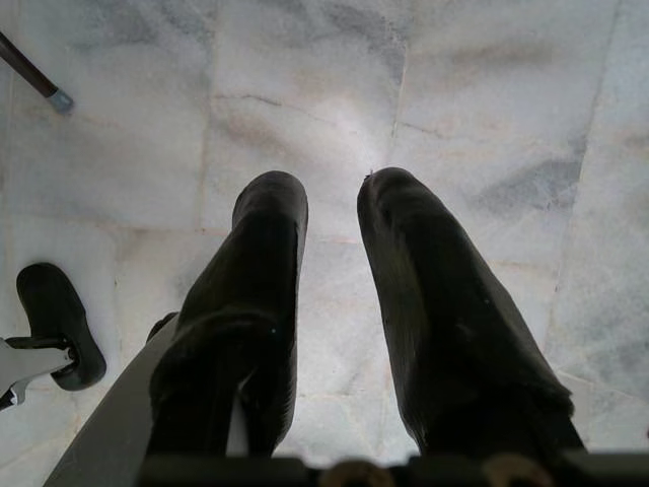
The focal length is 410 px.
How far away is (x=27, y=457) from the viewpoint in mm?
614

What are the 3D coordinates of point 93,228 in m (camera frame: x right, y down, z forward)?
(-0.346, -0.008, 0.598)

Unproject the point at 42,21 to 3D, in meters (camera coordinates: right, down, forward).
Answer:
(-0.400, -0.298, 0.568)

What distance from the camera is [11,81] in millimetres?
567

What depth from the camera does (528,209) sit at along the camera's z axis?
666mm

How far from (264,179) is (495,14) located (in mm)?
695

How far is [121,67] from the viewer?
1.915ft

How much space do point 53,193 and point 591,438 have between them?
97.4cm

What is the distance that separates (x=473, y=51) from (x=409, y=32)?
10.7cm

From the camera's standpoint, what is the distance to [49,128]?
579mm

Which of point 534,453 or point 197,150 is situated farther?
point 197,150

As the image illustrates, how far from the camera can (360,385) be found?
65.7cm

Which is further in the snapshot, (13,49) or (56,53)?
(56,53)

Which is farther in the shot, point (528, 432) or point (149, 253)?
point (149, 253)

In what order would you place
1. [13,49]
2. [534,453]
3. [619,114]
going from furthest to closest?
[619,114] → [13,49] → [534,453]

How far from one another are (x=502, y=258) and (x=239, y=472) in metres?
0.682

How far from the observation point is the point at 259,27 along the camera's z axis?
60.0 cm

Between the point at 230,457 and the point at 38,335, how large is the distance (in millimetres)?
651

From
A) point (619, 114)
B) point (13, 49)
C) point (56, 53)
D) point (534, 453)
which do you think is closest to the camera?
point (534, 453)

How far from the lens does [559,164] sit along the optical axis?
66.4 cm

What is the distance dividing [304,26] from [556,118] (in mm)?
429

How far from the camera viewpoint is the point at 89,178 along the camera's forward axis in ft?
1.940

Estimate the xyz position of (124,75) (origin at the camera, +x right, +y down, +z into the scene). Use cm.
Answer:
(-29.3, -23.0, 58.5)
